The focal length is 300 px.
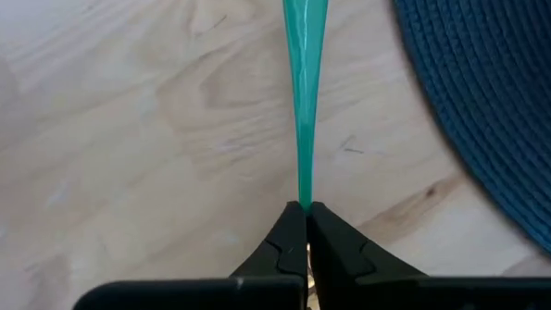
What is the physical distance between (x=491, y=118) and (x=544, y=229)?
58 mm

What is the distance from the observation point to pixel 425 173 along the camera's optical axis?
142mm

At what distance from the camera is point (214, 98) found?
0.453 ft

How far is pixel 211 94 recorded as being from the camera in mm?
138

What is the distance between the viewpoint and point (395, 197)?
0.461 feet

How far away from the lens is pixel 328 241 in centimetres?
7.6

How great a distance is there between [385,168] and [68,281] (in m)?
0.152

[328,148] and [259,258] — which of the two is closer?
[259,258]

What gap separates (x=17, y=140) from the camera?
132 mm

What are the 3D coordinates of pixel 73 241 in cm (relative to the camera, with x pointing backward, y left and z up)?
(-13.1, 9.0, -3.8)

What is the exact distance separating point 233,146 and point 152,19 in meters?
0.069

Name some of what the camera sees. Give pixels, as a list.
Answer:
- green utensil (303,93)

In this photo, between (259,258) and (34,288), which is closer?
(259,258)

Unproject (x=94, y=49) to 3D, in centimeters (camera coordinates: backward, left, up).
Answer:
(-13.6, 8.2, 4.8)

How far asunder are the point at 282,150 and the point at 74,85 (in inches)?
3.88

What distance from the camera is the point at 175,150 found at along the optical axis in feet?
0.446

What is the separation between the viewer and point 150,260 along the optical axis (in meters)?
0.133
